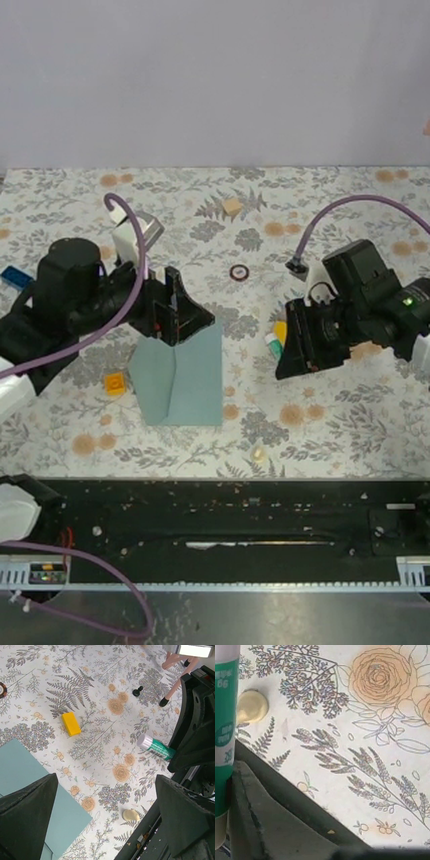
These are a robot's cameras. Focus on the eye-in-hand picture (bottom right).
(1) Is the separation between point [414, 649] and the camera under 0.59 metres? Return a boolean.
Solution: True
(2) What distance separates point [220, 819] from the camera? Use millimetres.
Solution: Approximately 127 millimetres.
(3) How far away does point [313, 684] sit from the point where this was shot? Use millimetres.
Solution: About 307 millimetres from the camera.
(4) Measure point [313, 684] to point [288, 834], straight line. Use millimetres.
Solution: It's about 230 millimetres.
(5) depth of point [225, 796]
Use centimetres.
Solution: Somewhere near 12.5 centimetres.
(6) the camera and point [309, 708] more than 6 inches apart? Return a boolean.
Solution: True
